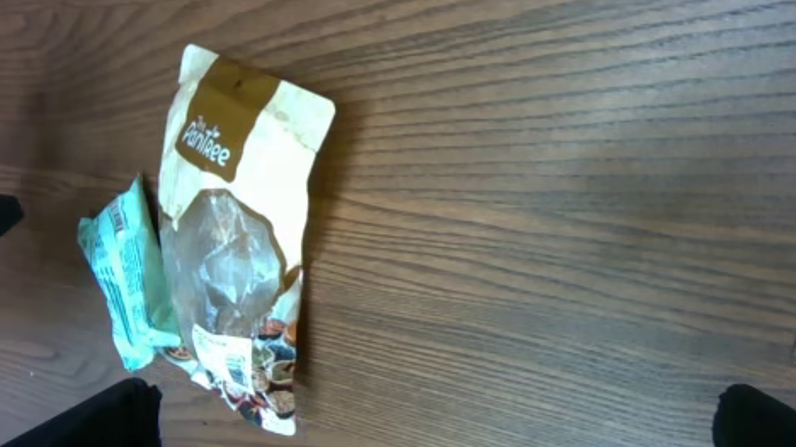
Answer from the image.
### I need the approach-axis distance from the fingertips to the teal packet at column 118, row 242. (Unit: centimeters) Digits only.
26.9

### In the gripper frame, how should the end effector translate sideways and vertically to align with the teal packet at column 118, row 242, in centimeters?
23.7 left / 11.2 down

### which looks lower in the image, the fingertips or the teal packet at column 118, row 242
the fingertips

